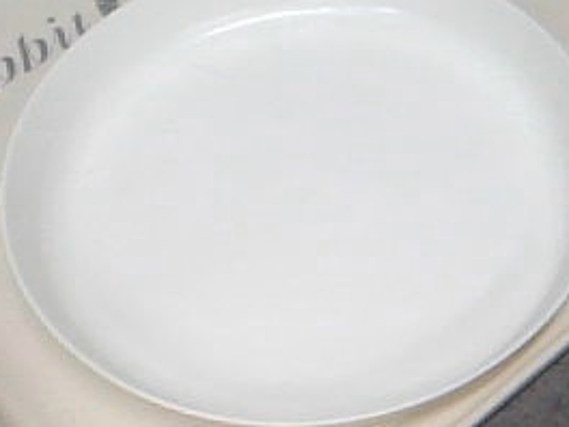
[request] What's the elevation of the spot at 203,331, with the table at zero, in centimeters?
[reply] 0.0
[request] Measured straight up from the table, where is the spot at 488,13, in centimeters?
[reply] 1.9
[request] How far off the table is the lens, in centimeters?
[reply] 26.9
